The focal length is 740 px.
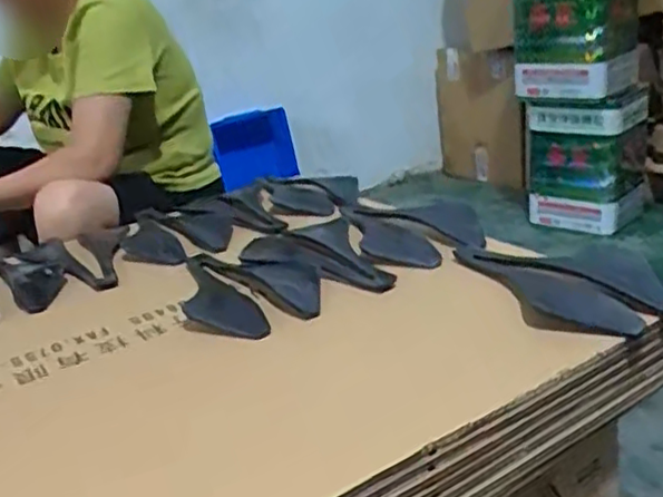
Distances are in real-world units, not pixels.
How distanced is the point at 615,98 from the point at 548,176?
25.5 cm

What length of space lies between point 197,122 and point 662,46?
120.1 centimetres

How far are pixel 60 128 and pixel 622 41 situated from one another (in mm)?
1252

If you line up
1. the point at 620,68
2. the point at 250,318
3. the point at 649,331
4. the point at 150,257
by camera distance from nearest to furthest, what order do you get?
the point at 649,331
the point at 250,318
the point at 150,257
the point at 620,68

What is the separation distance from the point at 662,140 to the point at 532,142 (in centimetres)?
34.0

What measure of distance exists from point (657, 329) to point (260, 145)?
56.61 inches

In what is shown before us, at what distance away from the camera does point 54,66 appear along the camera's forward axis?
115.9 centimetres

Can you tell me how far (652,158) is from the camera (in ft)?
6.097

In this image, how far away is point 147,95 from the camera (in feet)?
3.996

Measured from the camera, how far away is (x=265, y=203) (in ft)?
3.415

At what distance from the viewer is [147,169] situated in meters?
1.285

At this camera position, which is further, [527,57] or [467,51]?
[467,51]

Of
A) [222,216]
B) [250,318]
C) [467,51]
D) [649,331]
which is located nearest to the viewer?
[649,331]

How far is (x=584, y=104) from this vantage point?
1684 millimetres

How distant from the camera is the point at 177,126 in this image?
1.299 meters

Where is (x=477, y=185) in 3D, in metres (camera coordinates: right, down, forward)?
(0.446, -0.193, 2.255)

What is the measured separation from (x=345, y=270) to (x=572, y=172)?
1143mm

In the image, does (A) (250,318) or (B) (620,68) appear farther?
(B) (620,68)

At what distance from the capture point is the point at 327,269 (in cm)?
80.8

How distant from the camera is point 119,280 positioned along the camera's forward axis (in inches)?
33.63

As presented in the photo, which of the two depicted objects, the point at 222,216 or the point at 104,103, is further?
the point at 104,103

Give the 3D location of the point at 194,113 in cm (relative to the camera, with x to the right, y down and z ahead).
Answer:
(-24.2, -23.9, 131.8)

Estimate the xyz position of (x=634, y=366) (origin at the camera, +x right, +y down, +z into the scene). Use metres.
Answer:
(0.260, 0.101, 0.629)
